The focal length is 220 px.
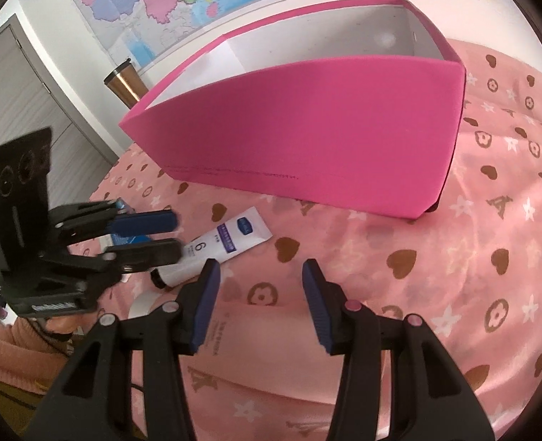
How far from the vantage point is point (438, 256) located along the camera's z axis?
0.10m

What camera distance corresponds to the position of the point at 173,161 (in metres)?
0.21

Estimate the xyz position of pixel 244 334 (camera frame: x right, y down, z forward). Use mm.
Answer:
(-13, 61, 105)

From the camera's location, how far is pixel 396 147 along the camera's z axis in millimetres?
83

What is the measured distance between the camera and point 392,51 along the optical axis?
0.616 ft

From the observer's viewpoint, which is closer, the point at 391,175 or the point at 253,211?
the point at 391,175

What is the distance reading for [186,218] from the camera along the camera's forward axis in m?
0.21

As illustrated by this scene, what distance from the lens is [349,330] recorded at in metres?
0.07

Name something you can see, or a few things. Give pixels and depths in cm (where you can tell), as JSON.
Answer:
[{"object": "metal tumbler", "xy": [125, 84], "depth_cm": 34.8}, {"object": "pink box", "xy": [322, 136], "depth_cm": 9.9}, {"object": "tube", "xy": [226, 239], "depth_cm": 15.6}, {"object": "pink patterned cloth", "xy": [447, 271]}]

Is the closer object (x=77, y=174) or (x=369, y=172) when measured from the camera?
(x=369, y=172)

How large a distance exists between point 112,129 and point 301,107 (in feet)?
4.62

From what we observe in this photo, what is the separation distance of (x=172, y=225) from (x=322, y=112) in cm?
13.7

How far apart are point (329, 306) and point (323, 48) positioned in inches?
12.57

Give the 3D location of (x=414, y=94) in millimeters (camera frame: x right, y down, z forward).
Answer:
(53, -44, 57)

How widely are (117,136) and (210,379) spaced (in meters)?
1.44

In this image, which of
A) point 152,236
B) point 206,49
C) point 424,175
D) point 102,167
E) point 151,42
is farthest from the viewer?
point 102,167

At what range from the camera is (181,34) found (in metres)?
0.32

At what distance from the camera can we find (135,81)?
14.28 inches
